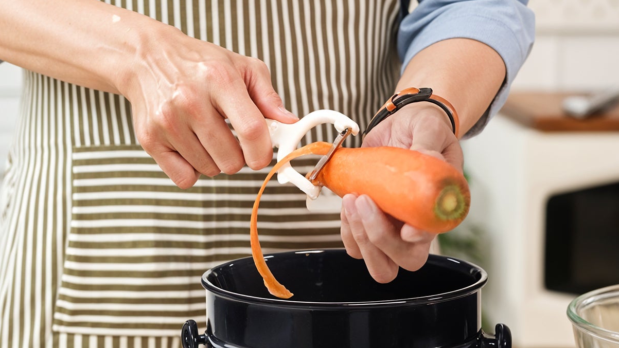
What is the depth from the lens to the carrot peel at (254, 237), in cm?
157.9
